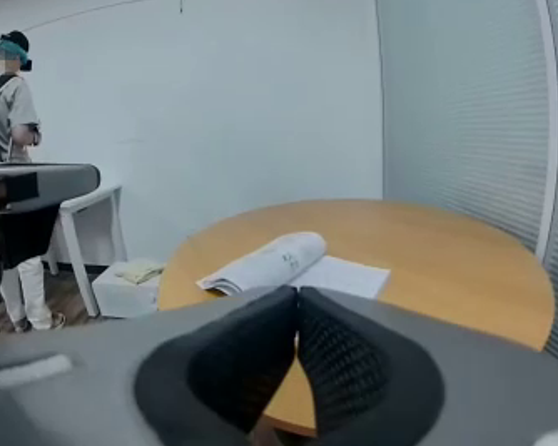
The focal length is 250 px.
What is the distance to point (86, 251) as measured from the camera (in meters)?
1.963

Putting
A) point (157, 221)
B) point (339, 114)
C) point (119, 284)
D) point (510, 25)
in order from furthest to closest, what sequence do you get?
point (157, 221), point (339, 114), point (119, 284), point (510, 25)

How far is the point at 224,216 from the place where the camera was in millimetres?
1894

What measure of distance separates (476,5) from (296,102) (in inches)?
49.70

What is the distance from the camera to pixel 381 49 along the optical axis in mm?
1284

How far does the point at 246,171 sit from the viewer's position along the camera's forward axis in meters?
1.786

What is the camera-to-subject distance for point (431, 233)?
2.350 ft

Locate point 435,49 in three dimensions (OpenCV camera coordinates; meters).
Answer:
(0.708, -0.752, 0.829)

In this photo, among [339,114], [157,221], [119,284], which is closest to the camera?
[119,284]

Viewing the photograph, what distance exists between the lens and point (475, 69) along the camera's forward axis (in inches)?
25.72

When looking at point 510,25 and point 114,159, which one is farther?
point 114,159

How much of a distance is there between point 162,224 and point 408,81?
1.947 meters

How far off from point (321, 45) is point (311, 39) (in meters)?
0.090

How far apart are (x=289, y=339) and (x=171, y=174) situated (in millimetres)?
1897

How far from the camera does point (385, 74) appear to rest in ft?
4.309

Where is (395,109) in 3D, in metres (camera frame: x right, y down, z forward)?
(0.687, -0.648, 1.282)

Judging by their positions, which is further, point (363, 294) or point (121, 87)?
point (121, 87)

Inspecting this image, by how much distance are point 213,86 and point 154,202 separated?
38.72 inches

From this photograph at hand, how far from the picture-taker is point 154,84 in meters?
1.566

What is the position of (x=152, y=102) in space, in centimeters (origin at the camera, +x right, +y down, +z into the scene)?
(-94.7, -83.9, 160.9)

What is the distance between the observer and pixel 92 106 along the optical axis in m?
1.590

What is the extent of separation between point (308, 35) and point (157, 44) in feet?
3.725

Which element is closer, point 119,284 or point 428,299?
point 428,299
